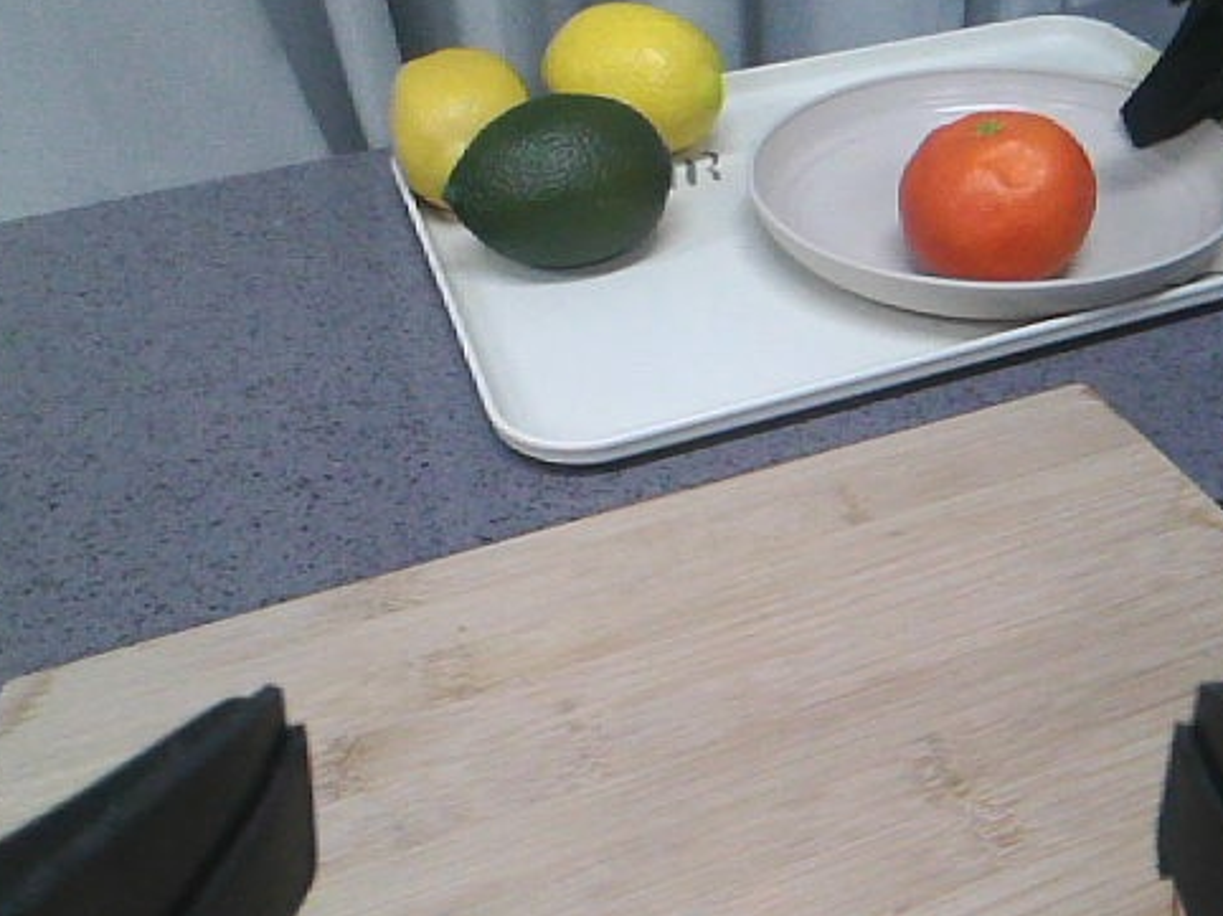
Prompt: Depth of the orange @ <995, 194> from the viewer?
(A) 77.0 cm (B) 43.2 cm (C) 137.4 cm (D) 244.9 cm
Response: (B)

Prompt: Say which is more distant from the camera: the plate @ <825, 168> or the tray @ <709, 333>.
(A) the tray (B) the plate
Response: (B)

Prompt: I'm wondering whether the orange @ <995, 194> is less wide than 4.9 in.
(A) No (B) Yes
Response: (B)

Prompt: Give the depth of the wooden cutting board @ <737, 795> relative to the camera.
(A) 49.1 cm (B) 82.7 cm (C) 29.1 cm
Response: (C)

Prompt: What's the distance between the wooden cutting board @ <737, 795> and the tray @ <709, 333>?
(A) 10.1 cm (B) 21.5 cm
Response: (B)

